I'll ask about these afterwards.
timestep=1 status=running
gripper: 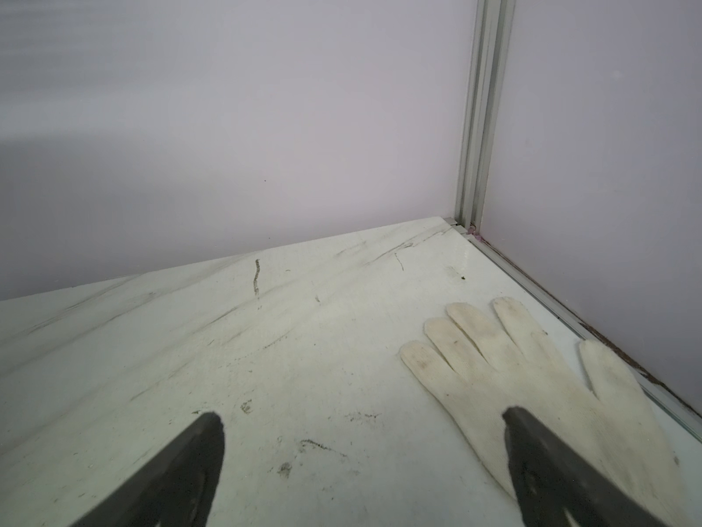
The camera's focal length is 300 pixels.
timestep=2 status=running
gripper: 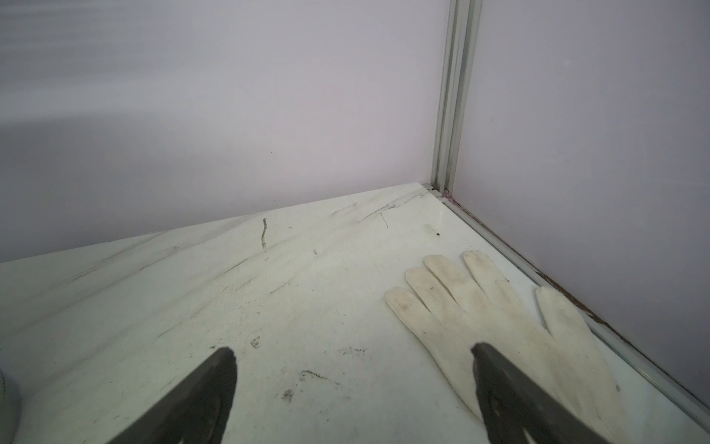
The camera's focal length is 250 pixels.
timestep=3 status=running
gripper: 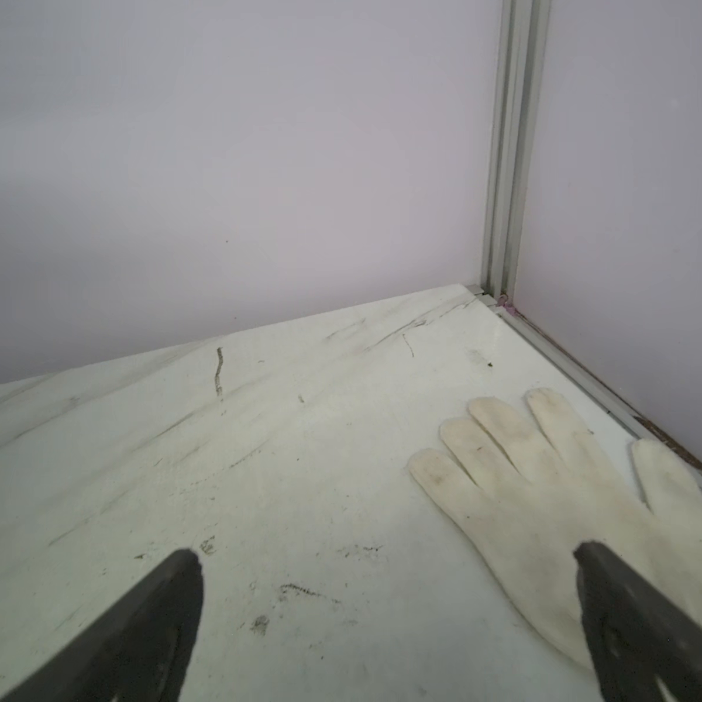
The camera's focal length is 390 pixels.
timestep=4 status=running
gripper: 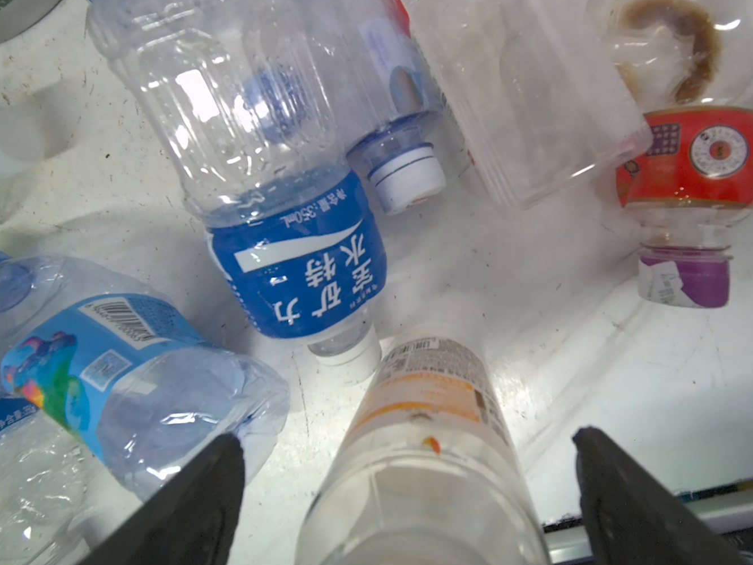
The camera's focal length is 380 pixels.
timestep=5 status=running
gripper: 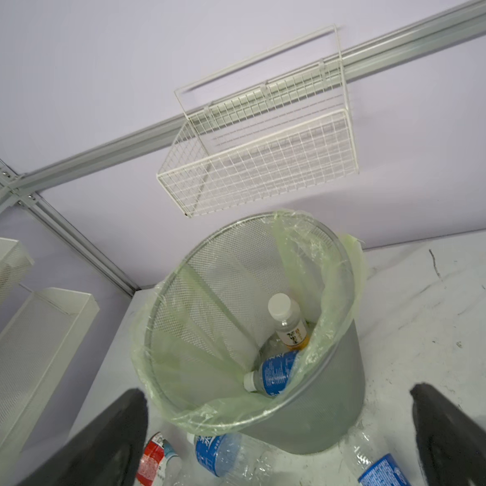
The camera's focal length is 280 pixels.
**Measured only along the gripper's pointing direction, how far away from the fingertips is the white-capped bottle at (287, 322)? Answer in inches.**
11 in more.

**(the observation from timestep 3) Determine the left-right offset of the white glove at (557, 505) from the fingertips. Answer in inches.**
Approximately 4 in to the right.

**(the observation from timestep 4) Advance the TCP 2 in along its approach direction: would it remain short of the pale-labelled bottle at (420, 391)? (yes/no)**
no

